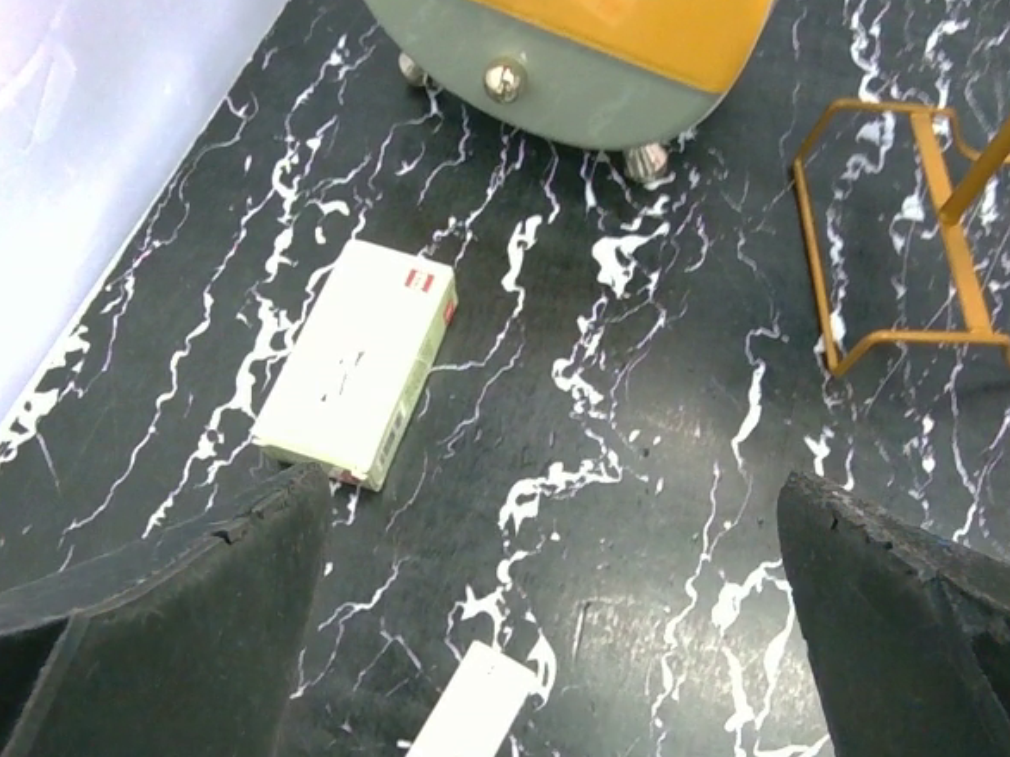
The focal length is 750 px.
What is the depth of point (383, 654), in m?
0.323
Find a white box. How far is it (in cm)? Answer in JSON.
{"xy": [355, 369], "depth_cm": 34.0}
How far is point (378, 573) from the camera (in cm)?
33.7
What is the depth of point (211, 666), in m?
0.099
